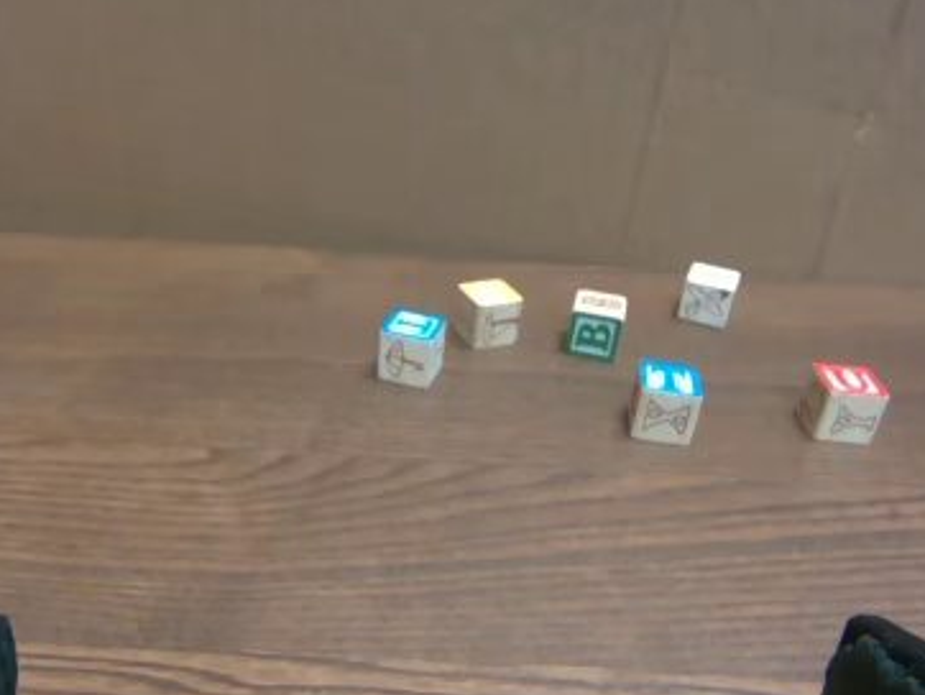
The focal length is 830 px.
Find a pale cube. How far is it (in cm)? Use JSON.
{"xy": [670, 392], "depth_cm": 40.8}
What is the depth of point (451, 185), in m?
0.603
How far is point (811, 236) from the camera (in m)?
0.608
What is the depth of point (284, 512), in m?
0.362
